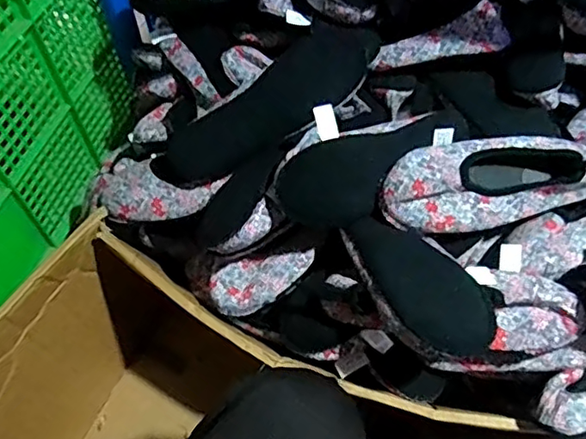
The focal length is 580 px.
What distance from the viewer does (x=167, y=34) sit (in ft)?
2.675

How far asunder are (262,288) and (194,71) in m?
0.318

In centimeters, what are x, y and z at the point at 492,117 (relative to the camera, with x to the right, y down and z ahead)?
(24.6, -12.5, 71.4)

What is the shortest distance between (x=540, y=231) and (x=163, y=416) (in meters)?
0.632

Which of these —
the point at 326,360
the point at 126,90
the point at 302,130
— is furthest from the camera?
the point at 126,90

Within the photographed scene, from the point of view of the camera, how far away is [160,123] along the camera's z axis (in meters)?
0.806

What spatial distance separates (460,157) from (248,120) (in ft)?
0.842

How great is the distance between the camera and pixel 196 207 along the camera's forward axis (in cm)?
74.1

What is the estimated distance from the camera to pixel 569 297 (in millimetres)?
557

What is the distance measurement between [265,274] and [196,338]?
294mm

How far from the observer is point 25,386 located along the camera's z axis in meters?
0.722

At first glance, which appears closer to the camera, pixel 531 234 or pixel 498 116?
pixel 531 234

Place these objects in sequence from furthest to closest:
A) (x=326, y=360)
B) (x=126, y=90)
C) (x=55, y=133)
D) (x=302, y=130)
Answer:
(x=126, y=90)
(x=55, y=133)
(x=302, y=130)
(x=326, y=360)

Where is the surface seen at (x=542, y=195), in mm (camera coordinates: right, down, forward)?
(268, -25, 618)

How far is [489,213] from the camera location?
616mm

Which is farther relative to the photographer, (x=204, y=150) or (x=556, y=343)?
(x=204, y=150)

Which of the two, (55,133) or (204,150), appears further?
(55,133)

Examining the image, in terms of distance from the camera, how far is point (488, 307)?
53.5 centimetres

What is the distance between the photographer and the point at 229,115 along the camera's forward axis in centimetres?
70.6

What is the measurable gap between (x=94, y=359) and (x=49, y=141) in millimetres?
315

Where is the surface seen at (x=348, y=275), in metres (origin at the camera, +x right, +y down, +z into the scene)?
(0.061, 0.061, 0.626)

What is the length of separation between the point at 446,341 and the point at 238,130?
1.169 ft

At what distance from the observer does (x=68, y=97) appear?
84.7cm
